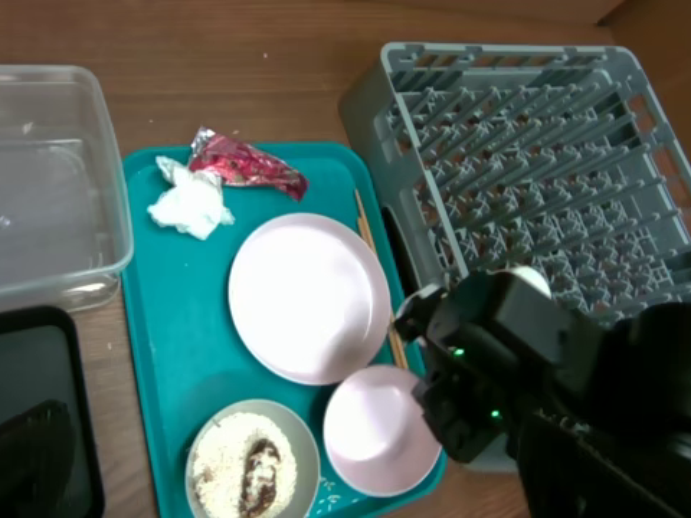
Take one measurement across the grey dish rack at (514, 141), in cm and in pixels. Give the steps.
Actual size ≈ 33.7 cm
Edges: (547, 280), (552, 47)
Size in the image = √((552 − 547)² + (280 − 47)²) = 233 px
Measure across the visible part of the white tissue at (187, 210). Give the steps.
Actual size ≈ 6.7 cm
Edges: (180, 232), (200, 171)
Size in the image = √((200 − 180)² + (232 − 171)²) = 64 px
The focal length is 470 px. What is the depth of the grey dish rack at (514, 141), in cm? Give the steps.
Depth = focal length × actual size / size in the image = 470 × 33.7 / 233 = 68.0 cm
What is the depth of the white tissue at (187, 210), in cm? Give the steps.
Depth = focal length × actual size / size in the image = 470 × 6.7 / 64 = 49.2 cm
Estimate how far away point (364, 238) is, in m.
0.566
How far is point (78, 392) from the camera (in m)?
0.412
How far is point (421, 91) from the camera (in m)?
0.636
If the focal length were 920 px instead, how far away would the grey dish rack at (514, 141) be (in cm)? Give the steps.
Depth = focal length × actual size / size in the image = 920 × 33.7 / 233 = 133.1 cm
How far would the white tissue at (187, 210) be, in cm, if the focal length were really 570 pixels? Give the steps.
Depth = focal length × actual size / size in the image = 570 × 6.7 / 64 = 59.7 cm
